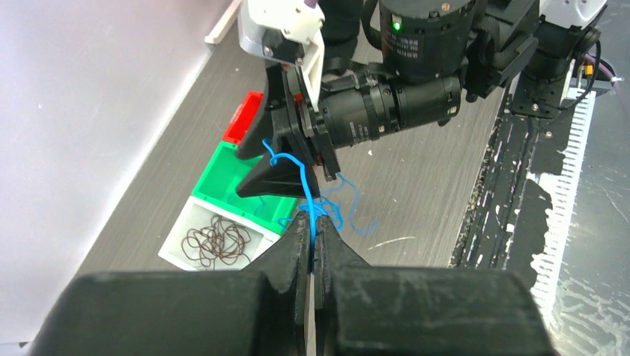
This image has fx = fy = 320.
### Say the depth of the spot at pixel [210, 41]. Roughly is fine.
About 85 centimetres.

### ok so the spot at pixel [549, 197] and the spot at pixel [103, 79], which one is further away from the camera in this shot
The spot at pixel [103, 79], I'd say.

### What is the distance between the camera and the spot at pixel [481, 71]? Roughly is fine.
Somewhere near 25 centimetres.

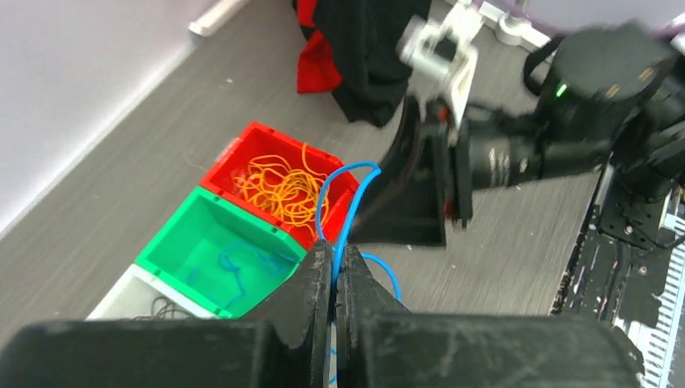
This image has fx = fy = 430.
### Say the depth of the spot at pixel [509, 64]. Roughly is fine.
About 74 centimetres.

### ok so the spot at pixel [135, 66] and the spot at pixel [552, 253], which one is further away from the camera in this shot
The spot at pixel [135, 66], I'd say.

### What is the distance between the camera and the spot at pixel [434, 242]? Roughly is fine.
Somewhere near 34 centimetres.

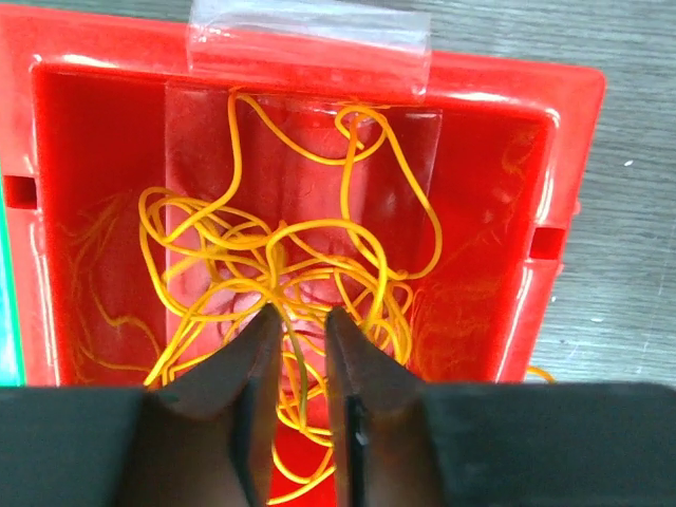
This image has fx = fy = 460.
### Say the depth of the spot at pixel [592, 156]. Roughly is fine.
About 17 centimetres.

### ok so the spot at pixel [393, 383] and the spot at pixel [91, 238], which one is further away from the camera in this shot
The spot at pixel [91, 238], I'd say.

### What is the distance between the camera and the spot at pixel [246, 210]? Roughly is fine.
Somewhere near 17 centimetres.

